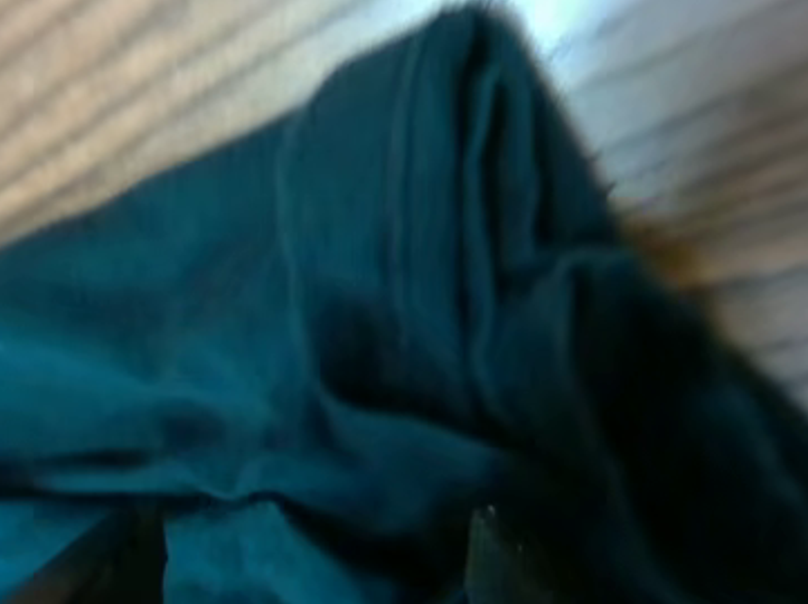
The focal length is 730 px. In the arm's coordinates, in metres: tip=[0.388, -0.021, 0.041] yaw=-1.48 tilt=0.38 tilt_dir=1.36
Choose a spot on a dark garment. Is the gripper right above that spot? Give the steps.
Dark garment: pixel (348, 341)
Spot straight below the gripper: (393, 406)
Error right in the picture ≈ -0.010 m
Error up in the picture ≈ 0.010 m
Picture right, in the arm's axes = (cos(yaw), sin(yaw)) = (cos(-1.48), sin(-1.48)) = (0.091, -0.996)
Picture up, in the arm's axes = (-sin(yaw), cos(yaw)) = (0.996, 0.091)
Move = error right × picture right + error up × picture up = -0.010 × (0.091, -0.996) + 0.010 × (0.996, 0.091) = (0.009, 0.011) m
New position = tip + move = (0.388, -0.021) + (0.009, 0.011) = (0.397, -0.010) m
Length of the move = √(0.009² + 0.011²) = 0.014 m
Lined up (within 0.02 m)? 0.014 < 0.02, so yes
